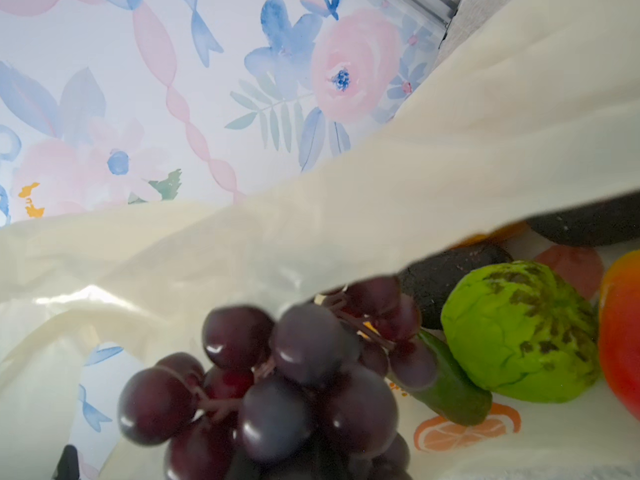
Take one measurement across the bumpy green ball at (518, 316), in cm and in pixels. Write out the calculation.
Physical size ~ 6.7 cm
Edge pixels: (515, 261), (524, 399)
Size in the image = sqrt((524 - 515)**2 + (399 - 261)**2) = 138 px
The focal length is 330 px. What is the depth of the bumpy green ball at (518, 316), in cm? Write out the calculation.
Distance = focal length * physical size / size in the image = 330 * 6.7 / 138 = 16.0 cm
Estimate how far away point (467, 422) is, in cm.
19.5
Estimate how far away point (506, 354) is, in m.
0.159
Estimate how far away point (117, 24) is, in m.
0.406
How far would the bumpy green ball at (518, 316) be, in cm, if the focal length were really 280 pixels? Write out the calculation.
Distance = focal length * physical size / size in the image = 280 * 6.7 / 138 = 13.6 cm
